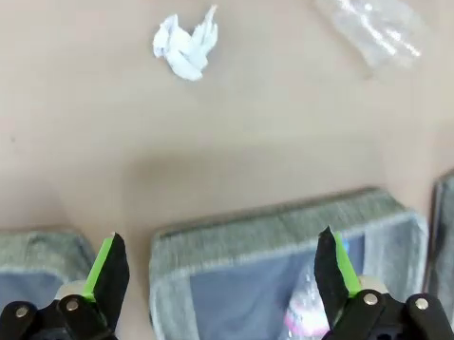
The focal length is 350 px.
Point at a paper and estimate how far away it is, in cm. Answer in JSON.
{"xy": [183, 49], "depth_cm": 29.6}
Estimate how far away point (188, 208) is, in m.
0.356
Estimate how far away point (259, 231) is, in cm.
32.1
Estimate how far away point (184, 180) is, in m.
0.352
